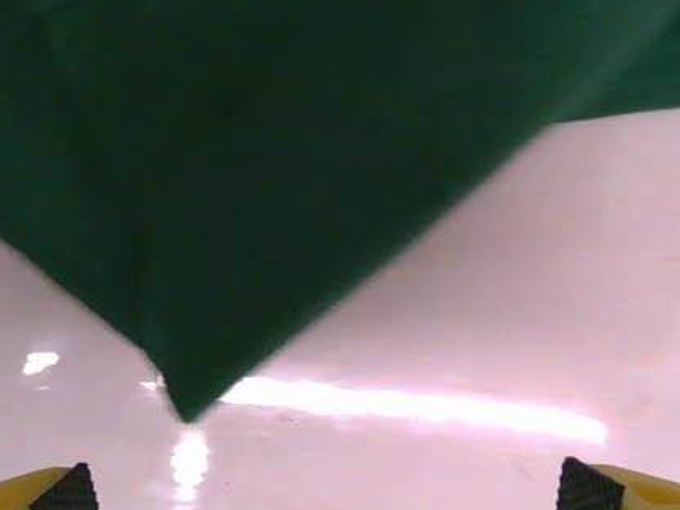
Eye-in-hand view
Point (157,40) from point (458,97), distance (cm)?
about 6.1 cm

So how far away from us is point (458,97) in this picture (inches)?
about 5.2 in

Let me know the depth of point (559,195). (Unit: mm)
about 145 mm

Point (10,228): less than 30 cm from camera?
yes

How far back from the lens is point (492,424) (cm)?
about 15.5 cm

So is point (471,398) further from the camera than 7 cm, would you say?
yes

